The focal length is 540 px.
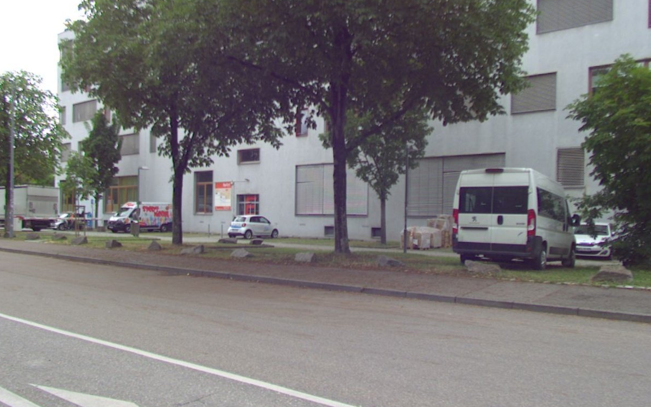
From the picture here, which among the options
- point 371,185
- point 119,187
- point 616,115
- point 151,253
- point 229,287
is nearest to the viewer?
point 229,287

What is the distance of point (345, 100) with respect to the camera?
16211 millimetres

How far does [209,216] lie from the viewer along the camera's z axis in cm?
4278

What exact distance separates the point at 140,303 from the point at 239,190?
31.0 metres

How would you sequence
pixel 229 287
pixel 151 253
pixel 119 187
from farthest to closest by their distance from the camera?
1. pixel 119 187
2. pixel 151 253
3. pixel 229 287

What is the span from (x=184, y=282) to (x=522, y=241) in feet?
26.8

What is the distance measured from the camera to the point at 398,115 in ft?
56.9

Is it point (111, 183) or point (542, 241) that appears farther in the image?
point (111, 183)

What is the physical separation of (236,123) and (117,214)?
81.6ft

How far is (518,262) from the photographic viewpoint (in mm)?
14131

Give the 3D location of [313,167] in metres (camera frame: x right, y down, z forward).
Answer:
(-0.90, -2.32, 36.87)

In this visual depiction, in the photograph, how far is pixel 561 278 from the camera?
39.9ft

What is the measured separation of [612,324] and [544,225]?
5.43 m

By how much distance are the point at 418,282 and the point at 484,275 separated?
5.58 feet

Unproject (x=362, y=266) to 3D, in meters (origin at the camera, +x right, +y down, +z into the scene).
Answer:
(0.98, 1.65, 14.70)

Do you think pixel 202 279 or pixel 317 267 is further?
pixel 317 267

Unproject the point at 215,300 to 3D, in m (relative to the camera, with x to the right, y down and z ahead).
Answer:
(-2.13, 1.82, 10.27)

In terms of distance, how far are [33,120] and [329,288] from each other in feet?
84.6

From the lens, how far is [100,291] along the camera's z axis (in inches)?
450

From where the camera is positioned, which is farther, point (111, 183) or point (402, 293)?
point (111, 183)

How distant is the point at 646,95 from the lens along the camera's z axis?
13643mm

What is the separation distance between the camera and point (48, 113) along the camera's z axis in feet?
105

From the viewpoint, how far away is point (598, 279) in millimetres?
11433
